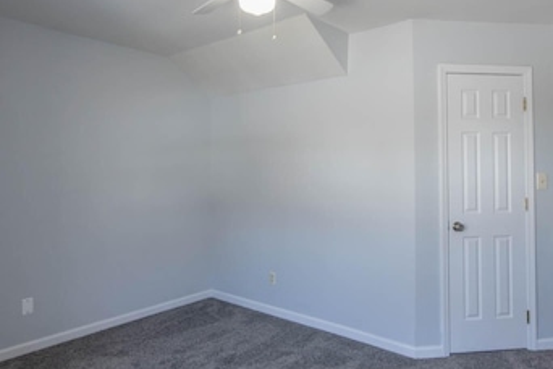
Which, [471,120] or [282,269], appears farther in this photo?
[282,269]

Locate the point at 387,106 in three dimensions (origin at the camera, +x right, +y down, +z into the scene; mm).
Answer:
(815, -569, 2999)

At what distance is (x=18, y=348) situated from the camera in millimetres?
3143

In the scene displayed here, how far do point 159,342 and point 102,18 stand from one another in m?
2.37

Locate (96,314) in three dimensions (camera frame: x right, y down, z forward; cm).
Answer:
(-144, 106, 355)

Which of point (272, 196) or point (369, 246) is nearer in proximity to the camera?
point (369, 246)

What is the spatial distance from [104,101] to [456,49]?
2779 millimetres

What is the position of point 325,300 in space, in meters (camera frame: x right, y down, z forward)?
(0.42, 0.95, 3.45)

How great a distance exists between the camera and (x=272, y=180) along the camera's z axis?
3.85m

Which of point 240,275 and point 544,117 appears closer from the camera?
point 544,117

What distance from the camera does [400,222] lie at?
9.63 feet

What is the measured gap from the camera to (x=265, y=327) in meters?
3.51

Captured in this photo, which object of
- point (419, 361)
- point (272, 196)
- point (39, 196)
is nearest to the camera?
point (419, 361)

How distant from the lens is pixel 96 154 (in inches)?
140

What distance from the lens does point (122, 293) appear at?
370 cm

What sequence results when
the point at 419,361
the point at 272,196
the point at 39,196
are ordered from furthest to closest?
the point at 272,196 → the point at 39,196 → the point at 419,361

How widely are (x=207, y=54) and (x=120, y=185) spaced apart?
1.35 metres

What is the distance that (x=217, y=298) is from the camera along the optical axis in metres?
4.31

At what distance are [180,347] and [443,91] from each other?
2636 millimetres

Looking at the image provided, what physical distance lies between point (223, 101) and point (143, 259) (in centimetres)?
169

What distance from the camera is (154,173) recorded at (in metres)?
3.94

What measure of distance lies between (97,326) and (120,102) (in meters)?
1.85

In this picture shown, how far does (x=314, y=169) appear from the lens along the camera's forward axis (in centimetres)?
352
